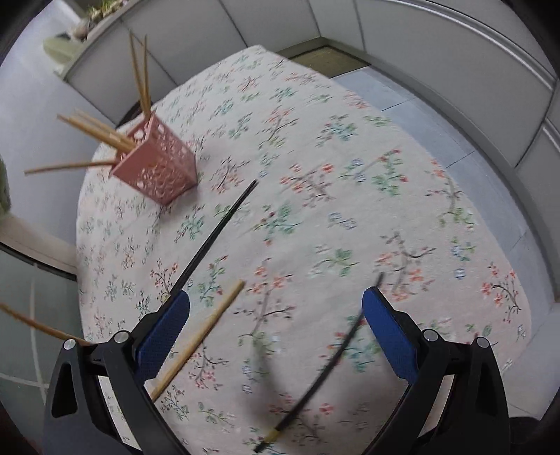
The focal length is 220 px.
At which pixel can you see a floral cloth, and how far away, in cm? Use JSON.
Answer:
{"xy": [315, 174], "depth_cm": 19.9}

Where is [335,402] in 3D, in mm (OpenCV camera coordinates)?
(44, 128, 120)

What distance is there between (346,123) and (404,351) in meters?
0.222

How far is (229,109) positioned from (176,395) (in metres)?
0.399

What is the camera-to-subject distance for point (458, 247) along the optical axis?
0.411ft

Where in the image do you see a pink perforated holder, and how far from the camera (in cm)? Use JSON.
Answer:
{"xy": [157, 168], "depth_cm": 21.7}

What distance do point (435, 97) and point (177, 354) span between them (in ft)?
2.856

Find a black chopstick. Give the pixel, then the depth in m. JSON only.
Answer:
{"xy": [215, 233], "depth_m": 0.216}

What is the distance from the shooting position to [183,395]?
16.0cm

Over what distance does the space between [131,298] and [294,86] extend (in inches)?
15.08

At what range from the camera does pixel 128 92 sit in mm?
693

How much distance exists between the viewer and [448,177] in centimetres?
14.7

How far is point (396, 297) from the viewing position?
136 millimetres

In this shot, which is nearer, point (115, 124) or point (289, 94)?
point (289, 94)

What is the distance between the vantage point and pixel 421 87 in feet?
1.569

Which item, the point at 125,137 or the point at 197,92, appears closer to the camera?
the point at 125,137

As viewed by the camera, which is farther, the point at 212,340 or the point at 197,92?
the point at 197,92

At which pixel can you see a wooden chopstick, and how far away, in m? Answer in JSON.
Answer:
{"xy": [199, 336], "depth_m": 0.181}

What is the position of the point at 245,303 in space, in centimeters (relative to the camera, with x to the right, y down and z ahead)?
(-2.7, 6.2, 17.8)

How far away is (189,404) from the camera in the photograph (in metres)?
0.154

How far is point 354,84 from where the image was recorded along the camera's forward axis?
653mm
